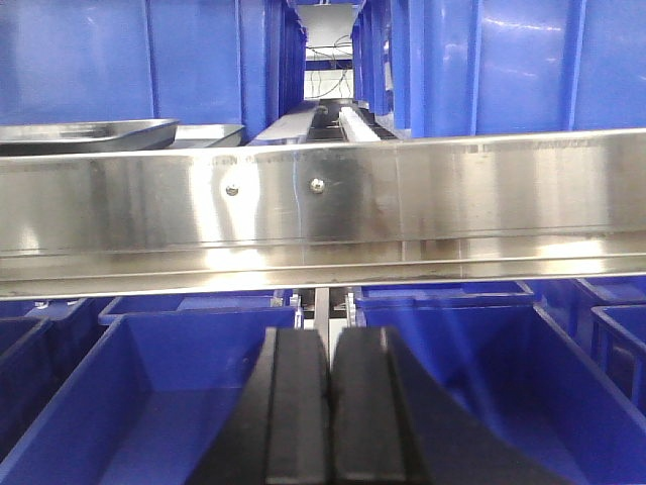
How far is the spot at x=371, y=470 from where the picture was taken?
Roughly 2.8in.
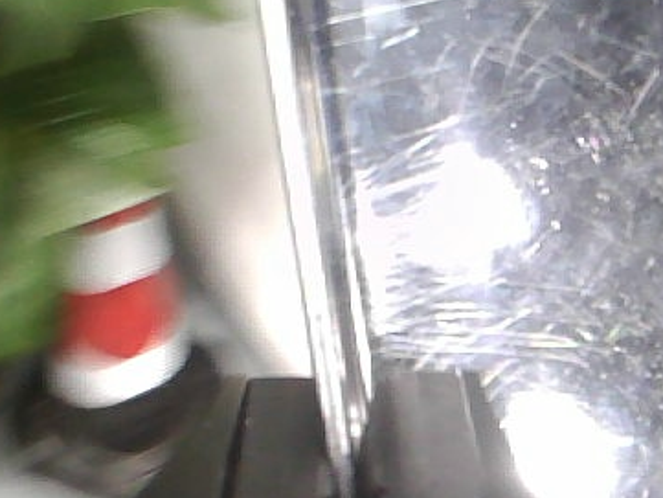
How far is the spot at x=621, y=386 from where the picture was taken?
Roughly 6.6in.
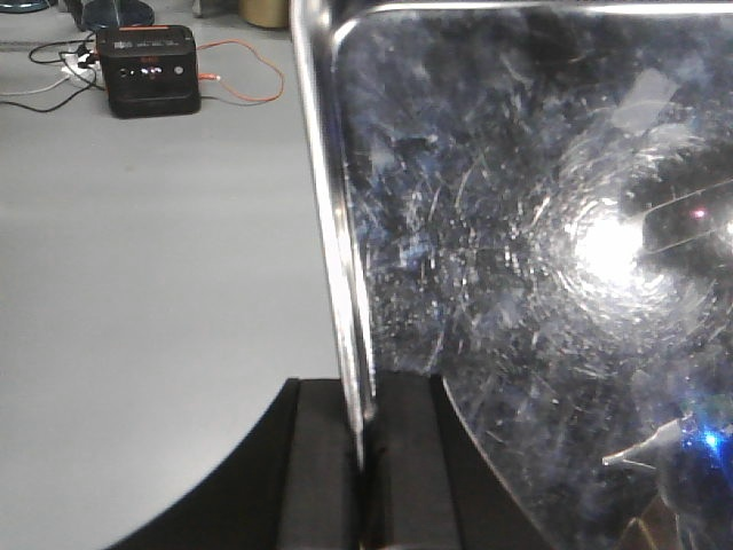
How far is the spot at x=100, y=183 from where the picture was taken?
Roughly 81.0in.
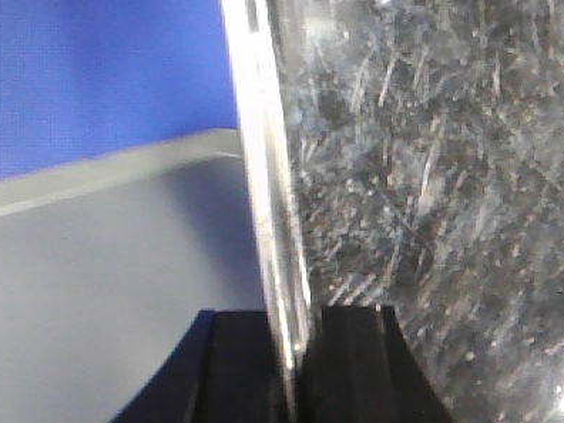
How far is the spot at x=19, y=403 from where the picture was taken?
Roughly 11.8in.
